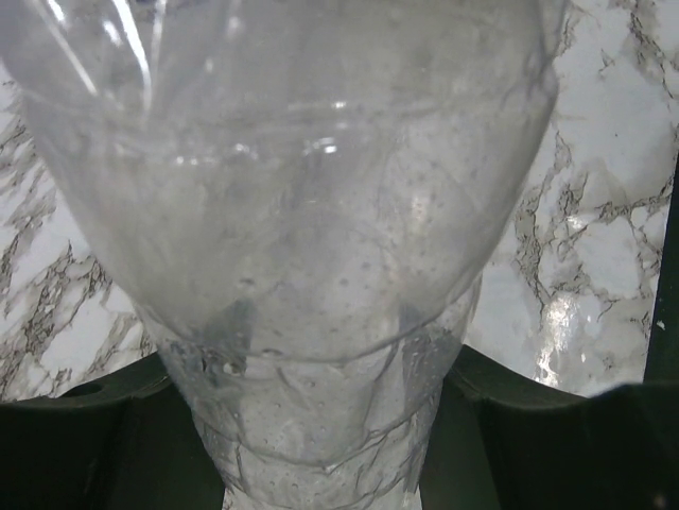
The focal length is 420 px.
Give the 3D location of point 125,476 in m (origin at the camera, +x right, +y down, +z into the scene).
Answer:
(-0.035, 0.035, 0.066)

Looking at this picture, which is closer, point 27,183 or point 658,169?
point 658,169

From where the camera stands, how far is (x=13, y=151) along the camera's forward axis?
395mm

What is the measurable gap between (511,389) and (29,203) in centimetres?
43.0

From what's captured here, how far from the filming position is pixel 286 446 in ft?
0.208

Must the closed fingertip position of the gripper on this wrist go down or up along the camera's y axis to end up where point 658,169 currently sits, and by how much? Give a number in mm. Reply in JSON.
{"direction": "up", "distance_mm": 84}

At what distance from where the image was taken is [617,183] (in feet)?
0.964

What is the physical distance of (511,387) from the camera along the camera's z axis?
0.076 metres

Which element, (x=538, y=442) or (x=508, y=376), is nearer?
(x=538, y=442)

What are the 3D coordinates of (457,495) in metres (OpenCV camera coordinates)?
(0.022, 0.046, 0.080)

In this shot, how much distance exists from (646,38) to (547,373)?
29.8cm

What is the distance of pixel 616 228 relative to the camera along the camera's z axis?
0.280 m

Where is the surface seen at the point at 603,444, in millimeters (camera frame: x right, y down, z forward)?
(24, 17, 38)

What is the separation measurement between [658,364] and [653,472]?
273mm

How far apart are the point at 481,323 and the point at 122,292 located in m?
0.262

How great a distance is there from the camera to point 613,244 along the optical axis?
0.276m

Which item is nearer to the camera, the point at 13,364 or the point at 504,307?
the point at 504,307

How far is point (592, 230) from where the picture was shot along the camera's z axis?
0.927 ft

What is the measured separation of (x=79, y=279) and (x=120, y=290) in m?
0.039

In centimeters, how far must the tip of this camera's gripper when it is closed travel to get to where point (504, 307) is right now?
16.5

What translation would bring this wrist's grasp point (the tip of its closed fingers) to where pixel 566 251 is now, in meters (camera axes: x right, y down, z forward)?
(0.158, -0.025, 0.130)

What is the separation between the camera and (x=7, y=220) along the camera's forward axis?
0.360 meters

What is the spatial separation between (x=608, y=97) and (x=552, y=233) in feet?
0.439

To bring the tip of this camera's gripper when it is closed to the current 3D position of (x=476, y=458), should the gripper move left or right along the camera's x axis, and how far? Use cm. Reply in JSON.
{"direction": "right", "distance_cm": 2.7}

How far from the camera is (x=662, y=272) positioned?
0.873ft

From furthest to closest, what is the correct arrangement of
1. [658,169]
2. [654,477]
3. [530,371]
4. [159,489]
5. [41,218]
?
[41,218] → [658,169] → [530,371] → [159,489] → [654,477]

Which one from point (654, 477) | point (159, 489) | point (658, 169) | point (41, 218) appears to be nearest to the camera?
point (654, 477)
